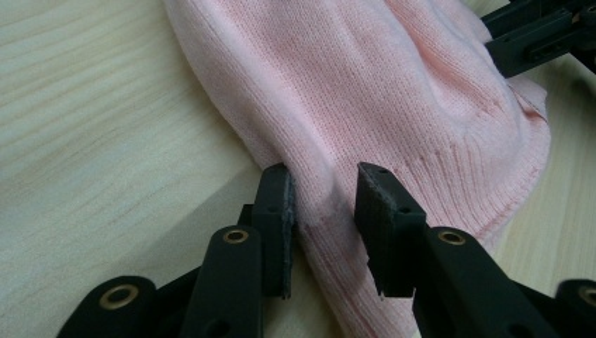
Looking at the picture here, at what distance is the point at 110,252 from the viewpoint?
0.089 meters

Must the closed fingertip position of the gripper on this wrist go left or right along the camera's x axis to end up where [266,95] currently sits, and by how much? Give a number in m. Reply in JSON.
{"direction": "left", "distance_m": 0.020}

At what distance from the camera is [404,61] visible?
0.095 m

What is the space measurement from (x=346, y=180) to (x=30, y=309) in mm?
92

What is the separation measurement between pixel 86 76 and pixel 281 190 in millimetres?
86

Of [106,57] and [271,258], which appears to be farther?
[106,57]

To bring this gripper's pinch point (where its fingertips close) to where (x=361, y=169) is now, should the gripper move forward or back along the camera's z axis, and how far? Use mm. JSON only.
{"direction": "back", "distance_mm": 22}

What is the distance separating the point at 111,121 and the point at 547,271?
200mm

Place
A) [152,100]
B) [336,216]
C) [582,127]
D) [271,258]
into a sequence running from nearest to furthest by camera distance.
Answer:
[271,258] → [336,216] → [152,100] → [582,127]

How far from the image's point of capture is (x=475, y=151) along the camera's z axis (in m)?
0.097

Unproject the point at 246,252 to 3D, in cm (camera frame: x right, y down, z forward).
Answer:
(-1.0, 1.7, 6.1)

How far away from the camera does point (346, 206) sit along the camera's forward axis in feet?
0.305

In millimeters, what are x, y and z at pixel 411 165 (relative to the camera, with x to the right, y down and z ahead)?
(36, -1, 97)

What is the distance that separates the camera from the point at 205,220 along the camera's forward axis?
10.2cm

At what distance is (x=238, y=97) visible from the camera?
92 mm

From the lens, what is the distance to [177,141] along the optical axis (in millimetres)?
110

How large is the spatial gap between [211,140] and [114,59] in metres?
0.048

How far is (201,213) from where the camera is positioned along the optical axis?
0.102m

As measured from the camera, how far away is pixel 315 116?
0.097 meters

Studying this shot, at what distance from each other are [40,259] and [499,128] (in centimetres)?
14.9

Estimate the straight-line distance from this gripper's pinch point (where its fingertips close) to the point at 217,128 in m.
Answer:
0.047

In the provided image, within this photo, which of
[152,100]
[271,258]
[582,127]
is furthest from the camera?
[582,127]

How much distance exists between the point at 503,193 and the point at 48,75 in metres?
0.165

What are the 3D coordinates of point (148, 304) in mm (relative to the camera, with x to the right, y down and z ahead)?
(-26, 24, 54)

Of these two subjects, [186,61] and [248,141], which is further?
[186,61]

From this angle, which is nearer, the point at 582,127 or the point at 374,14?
the point at 374,14

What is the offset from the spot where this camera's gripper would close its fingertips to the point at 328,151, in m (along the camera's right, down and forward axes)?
(-0.001, -0.012, -0.016)
